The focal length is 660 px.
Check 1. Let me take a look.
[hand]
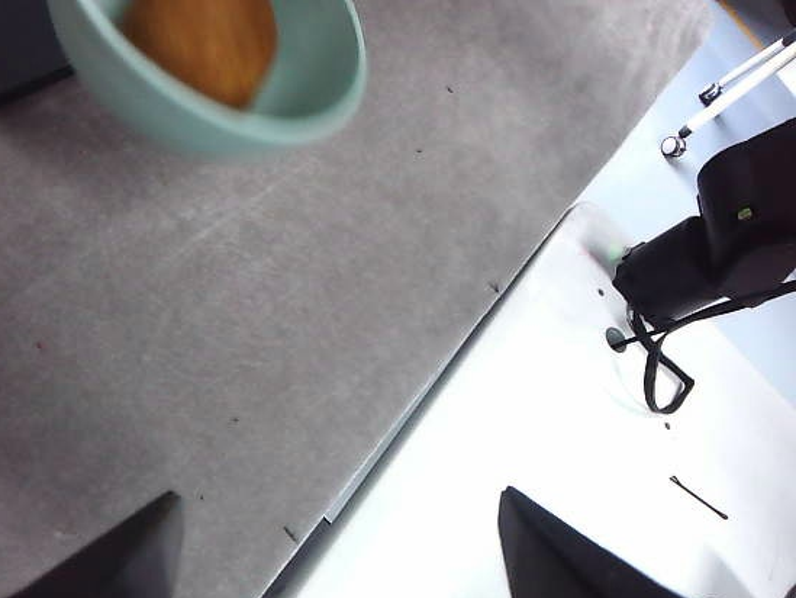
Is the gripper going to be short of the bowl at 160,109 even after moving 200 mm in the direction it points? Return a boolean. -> False
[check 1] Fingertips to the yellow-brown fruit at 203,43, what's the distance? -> Approx. 224 mm.
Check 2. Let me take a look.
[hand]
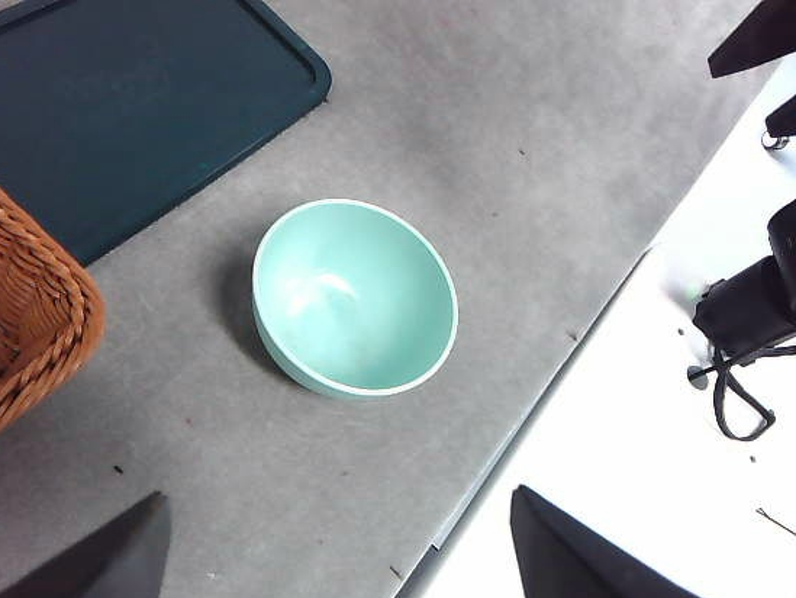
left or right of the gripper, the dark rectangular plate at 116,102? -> Left.
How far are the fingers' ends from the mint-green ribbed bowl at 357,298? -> Approx. 303 mm.
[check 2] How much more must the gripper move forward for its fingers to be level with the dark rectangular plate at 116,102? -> Approx. 341 mm.
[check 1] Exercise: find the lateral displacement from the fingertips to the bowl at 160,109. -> Left by 69 mm.
